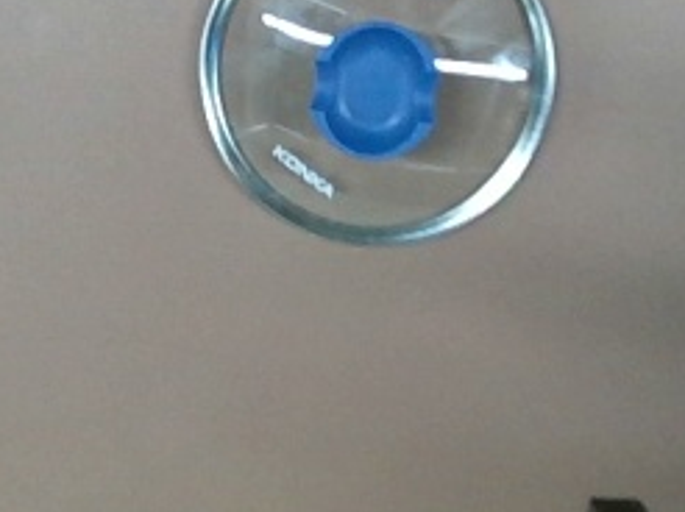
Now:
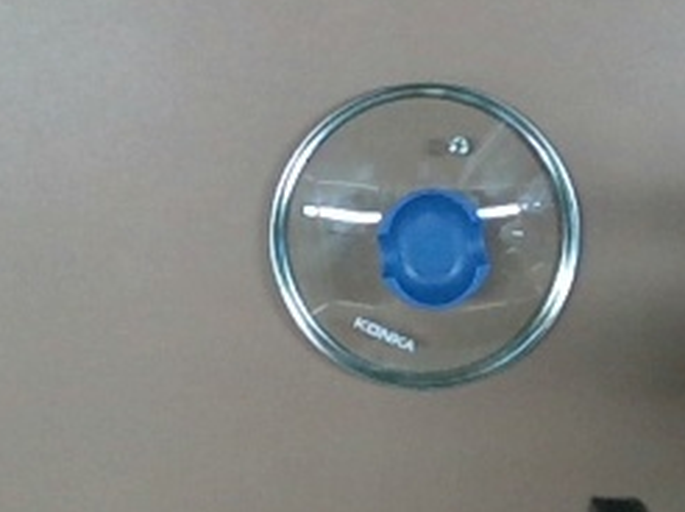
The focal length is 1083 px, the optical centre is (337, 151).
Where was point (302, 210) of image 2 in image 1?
[247, 12]
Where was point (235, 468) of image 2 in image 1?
[113, 271]
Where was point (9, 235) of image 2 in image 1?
out of view
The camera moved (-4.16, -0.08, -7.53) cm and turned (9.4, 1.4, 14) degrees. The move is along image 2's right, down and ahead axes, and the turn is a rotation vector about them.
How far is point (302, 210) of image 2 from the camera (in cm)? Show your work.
Match in image 1: (247, 12)
Lens distortion: small
Without the rotation = (247, 12) rotated by (-9.4, -1.4, -14) degrees = (212, 218)
Parallax in x = 212 − 302 = -90 px
Pixels from centre = 212 − 337 = -125 px
Depth = (focal length × move right − pixels from centre × move ahead) / parallax = (1083 × (-4.16) − (-125) × (-7.53)) / (-90) = (-4505.28 − 941.25) / (-90) = -5446.53 / (-90) = 60.5 cm
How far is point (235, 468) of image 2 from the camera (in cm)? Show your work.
Match in image 1: (113, 271)
Lens distortion: small
Without the rotation = (113, 271) rotated by (-9.4, -1.4, -14) degrees = (136, 512)
Parallax in x = 136 − 235 = -99 px
Pixels from centre = 136 − 337 = -201 px
Depth = (focal length × move right − pixels from centre × move ahead) / parallax = (1083 × (-4.16) − (-201) × (-7.53)) / (-99) = (-4505.28 − 1513.53) / (-99) = -6018.81 / (-99) = 60.8 cm
